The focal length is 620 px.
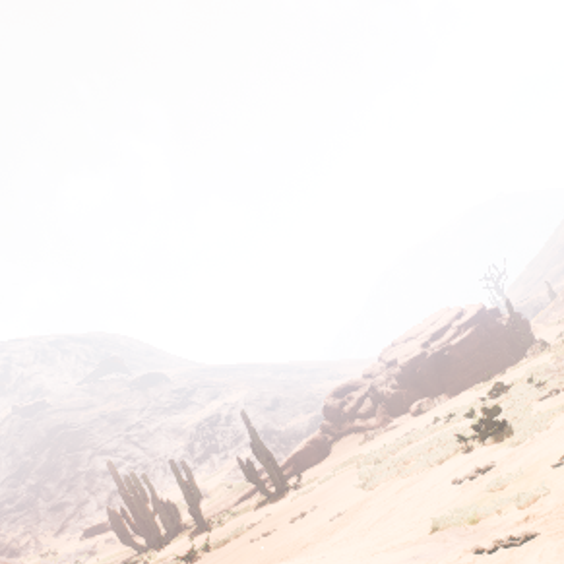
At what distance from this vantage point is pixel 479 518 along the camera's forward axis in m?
5.50

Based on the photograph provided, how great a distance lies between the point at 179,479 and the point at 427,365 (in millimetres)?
14280

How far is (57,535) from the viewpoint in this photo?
59308 mm

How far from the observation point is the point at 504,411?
1271cm

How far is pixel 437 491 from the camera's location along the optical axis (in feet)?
27.5

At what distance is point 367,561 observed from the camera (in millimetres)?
5061

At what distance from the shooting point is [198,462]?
214 feet

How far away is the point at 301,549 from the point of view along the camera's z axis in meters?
9.53

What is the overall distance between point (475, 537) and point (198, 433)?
217 ft

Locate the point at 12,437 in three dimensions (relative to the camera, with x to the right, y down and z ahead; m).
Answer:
(-32.63, 19.81, 79.64)

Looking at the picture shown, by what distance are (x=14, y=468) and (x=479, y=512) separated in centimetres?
7746

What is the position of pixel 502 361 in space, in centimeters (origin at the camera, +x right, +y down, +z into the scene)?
(1268, 461, 3389)

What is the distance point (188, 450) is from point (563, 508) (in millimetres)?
65775

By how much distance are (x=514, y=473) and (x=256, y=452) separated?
1911cm

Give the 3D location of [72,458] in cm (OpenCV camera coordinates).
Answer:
(-2293, 2015, 7060)

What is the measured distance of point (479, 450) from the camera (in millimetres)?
10152

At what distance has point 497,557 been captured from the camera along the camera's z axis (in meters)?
3.90
